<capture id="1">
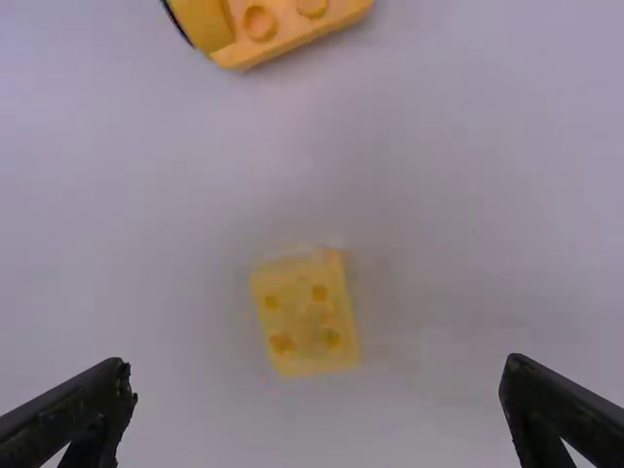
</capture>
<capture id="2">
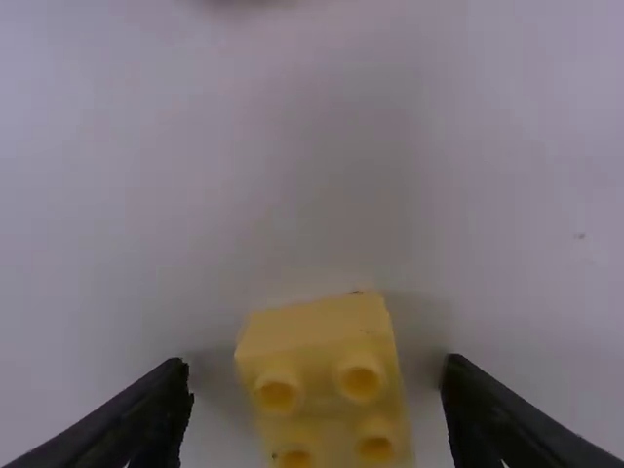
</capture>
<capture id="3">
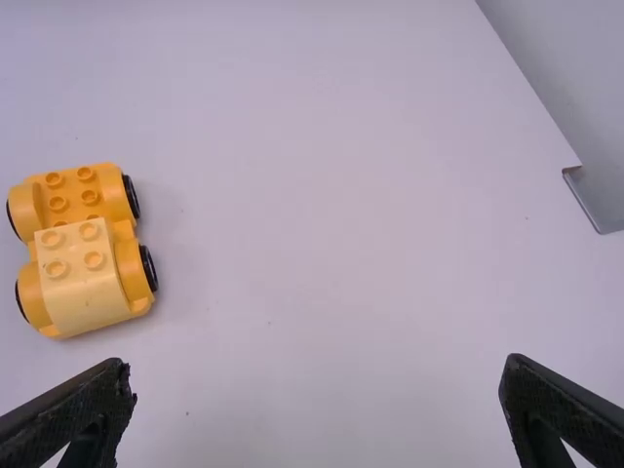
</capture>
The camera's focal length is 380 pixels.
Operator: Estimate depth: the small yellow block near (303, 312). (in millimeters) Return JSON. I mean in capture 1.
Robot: {"estimate_mm": 130}
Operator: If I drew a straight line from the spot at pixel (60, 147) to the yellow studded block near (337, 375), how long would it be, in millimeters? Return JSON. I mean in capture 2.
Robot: {"estimate_mm": 77}
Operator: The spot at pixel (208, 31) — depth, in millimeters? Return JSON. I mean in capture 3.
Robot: {"estimate_mm": 316}
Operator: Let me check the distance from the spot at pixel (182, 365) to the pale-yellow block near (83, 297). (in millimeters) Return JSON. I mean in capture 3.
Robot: {"estimate_mm": 62}
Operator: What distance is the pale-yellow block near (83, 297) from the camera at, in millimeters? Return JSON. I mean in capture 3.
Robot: {"estimate_mm": 177}
